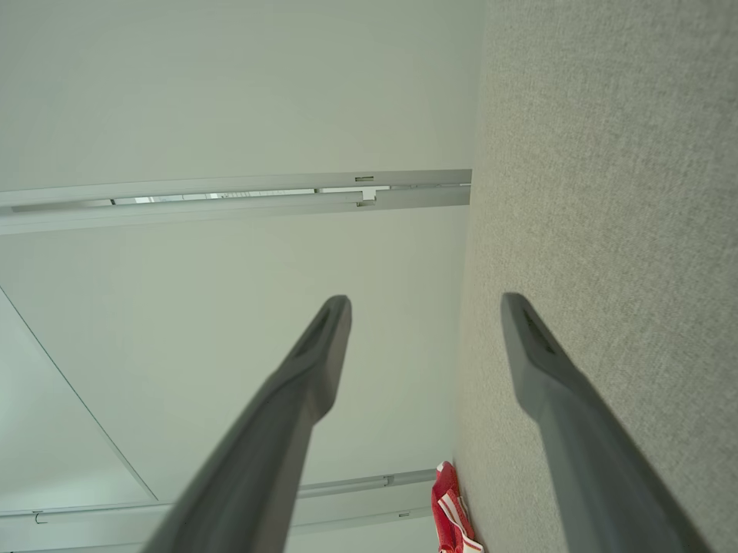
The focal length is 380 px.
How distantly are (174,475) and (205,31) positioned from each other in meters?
1.18

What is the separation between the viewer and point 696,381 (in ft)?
0.41

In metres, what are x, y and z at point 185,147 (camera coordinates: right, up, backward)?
(-0.324, 0.231, -0.708)

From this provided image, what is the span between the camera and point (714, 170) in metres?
0.11

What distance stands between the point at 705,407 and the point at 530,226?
15.5cm

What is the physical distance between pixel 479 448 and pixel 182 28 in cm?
74.1

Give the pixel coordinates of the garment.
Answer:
[449,511]

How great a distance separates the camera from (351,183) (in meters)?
0.74

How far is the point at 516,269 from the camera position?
27.7cm

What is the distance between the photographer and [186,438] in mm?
1092

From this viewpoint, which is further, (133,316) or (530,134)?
(133,316)

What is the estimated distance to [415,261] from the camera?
2.701ft

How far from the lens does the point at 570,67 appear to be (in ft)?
0.63

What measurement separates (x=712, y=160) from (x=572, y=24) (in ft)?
0.40

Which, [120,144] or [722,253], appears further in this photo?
[120,144]

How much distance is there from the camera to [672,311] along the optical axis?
0.13m

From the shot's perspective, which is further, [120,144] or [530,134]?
[120,144]

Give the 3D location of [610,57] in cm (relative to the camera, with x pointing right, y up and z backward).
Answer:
(10.9, 10.0, -15.7)
